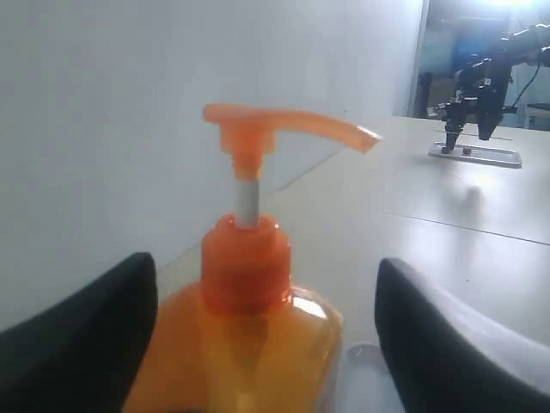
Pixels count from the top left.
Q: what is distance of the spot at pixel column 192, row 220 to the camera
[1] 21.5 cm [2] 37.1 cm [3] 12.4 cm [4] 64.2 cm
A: 4
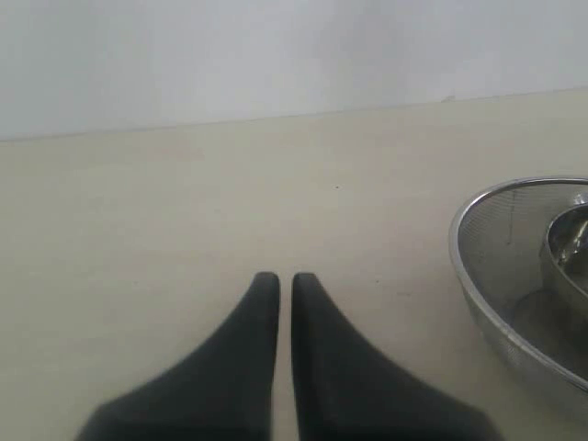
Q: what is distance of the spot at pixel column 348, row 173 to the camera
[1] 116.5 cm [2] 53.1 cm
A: 2
